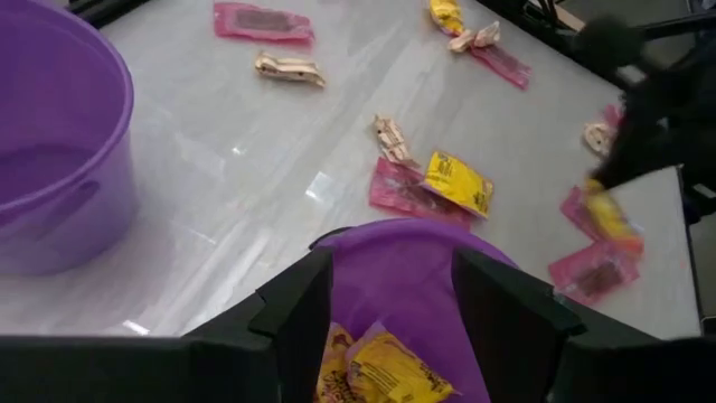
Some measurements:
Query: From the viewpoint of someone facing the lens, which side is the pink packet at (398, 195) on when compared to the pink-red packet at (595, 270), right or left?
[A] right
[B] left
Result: A
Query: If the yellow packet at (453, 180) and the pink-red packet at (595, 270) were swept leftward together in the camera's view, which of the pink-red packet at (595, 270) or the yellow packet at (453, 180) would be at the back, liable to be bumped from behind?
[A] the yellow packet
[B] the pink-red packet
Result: B
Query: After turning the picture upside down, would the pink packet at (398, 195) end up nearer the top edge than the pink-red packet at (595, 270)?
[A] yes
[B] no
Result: B
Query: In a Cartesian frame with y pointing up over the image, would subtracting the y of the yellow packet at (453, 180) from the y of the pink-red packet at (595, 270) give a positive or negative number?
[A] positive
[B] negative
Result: B
